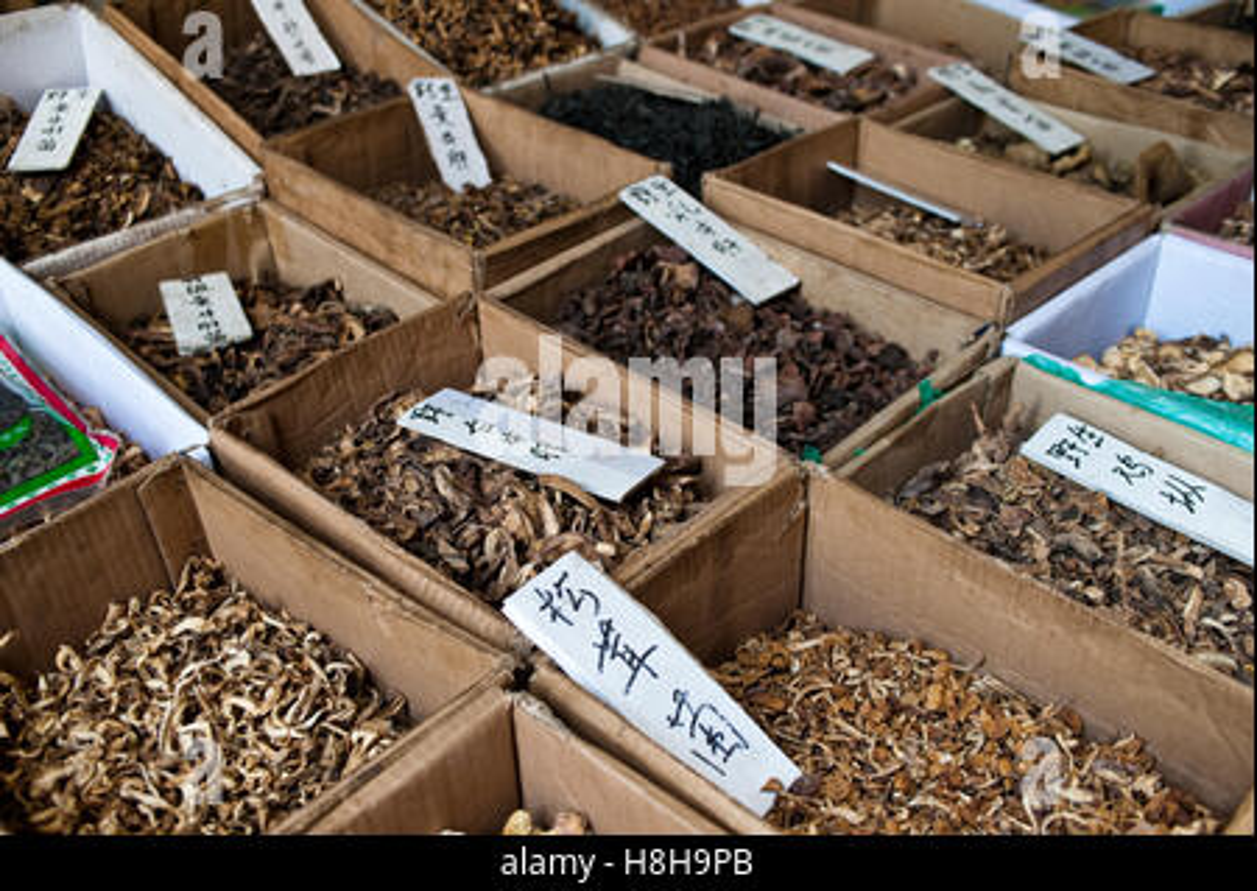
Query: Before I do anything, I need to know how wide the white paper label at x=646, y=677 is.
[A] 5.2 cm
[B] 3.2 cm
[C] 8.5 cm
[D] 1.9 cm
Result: [A] 5.2 cm
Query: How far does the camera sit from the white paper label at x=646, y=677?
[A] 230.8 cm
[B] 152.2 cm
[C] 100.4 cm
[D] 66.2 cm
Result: [C] 100.4 cm
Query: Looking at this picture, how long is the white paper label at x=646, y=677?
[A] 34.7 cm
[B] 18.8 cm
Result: [B] 18.8 cm
